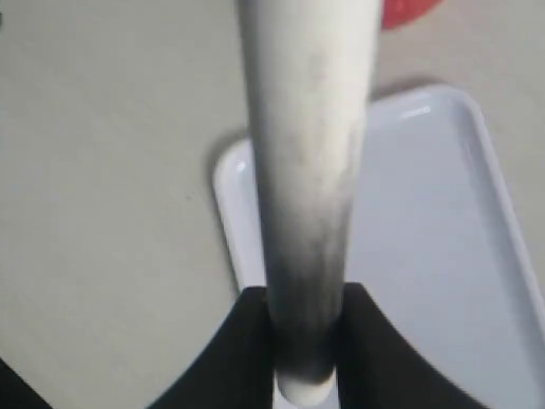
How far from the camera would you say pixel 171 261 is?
0.399 m

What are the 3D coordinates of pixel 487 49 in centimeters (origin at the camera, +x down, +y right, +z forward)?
(-11.3, 15.6, 36.9)

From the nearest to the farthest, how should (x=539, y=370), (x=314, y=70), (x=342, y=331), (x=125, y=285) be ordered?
(x=314, y=70)
(x=342, y=331)
(x=539, y=370)
(x=125, y=285)

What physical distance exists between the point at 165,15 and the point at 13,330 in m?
0.270

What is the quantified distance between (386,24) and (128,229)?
240 mm

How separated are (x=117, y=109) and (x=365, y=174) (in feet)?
0.657

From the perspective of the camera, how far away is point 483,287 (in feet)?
1.184

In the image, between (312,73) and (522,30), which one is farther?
(522,30)

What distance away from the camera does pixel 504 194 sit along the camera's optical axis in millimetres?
355

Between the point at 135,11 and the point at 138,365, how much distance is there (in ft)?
0.897

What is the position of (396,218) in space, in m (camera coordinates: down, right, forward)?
(0.010, 0.089, 0.372)

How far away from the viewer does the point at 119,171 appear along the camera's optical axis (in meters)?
0.410

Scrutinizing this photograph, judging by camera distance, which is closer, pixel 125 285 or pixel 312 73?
pixel 312 73

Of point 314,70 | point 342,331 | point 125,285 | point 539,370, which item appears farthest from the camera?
point 125,285

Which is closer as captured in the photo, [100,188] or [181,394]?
[181,394]

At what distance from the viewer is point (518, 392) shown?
13.98 inches

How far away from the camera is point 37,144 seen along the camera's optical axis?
422 millimetres

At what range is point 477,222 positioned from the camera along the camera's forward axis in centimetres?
36.3

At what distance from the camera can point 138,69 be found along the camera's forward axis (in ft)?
1.353

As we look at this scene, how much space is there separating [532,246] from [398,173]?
10.3cm

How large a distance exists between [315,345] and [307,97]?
57mm

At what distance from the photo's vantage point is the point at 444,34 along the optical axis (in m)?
0.375

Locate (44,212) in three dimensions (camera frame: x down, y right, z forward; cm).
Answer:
(0.6, -17.7, 41.8)
